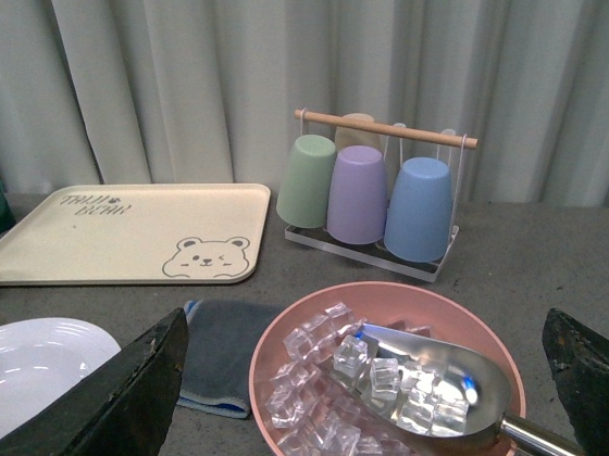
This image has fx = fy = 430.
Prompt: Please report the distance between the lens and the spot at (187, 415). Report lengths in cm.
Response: Approximately 40.8 centimetres.

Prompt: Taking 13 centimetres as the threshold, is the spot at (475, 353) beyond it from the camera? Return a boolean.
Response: True

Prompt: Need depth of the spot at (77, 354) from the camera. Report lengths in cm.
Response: Approximately 44.5 centimetres.

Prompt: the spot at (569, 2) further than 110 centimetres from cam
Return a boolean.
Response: False

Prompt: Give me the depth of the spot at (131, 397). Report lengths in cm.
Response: Approximately 7.3 centimetres.

